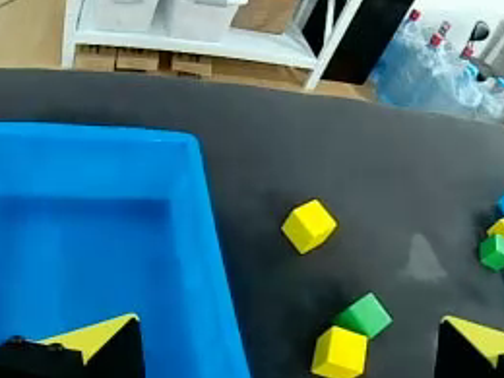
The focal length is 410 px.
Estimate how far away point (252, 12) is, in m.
1.651
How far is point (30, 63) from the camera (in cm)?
130.9
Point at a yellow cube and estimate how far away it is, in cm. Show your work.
Location: (309, 225)
Edge pixels: (291, 241), (326, 210)
Apparent size = √((326 - 291)² + (241 - 210)²) = 47 px
Actual size ≈ 4.0 cm
Distance = focal length × actual size / apparent size = 410 × 4.0 / 47 = 34.9 cm
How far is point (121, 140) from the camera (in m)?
0.269
